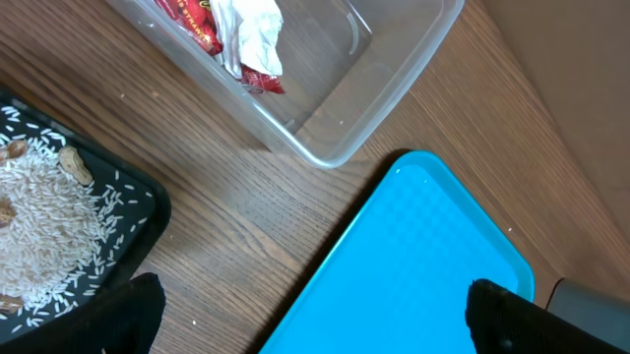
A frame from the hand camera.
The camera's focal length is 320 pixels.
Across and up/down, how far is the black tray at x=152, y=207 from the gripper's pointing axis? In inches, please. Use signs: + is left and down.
(4.8, 2.0)
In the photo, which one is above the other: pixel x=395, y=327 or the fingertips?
the fingertips
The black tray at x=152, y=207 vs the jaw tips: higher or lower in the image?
higher
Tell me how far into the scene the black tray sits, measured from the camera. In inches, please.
9.3
